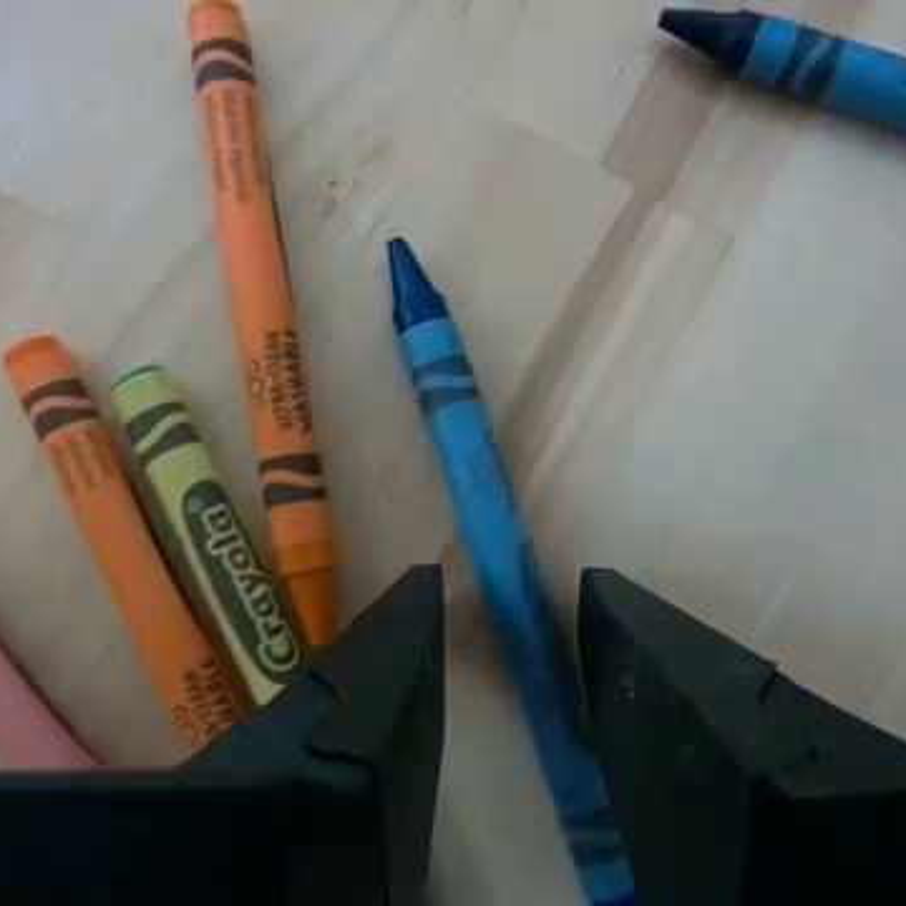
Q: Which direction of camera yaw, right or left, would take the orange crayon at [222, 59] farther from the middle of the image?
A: Right
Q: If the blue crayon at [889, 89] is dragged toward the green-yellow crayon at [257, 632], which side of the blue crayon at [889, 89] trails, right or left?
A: Right
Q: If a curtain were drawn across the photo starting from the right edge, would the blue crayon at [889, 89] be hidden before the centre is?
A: Yes
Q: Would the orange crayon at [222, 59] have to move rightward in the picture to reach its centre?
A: Yes
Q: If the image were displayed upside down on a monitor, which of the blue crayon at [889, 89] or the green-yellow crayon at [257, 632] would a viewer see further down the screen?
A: The blue crayon
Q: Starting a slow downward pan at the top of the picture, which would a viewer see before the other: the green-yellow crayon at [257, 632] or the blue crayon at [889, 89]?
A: The blue crayon
